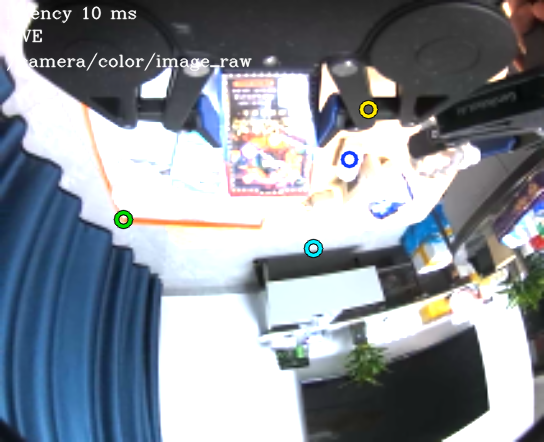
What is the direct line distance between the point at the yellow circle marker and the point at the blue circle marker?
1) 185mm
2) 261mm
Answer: 2
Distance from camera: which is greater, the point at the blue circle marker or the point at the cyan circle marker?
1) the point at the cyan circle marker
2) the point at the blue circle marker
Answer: 1
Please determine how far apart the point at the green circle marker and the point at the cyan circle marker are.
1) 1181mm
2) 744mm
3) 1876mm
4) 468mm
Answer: 1
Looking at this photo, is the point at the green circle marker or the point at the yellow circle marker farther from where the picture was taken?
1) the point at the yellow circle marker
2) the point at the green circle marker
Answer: 2
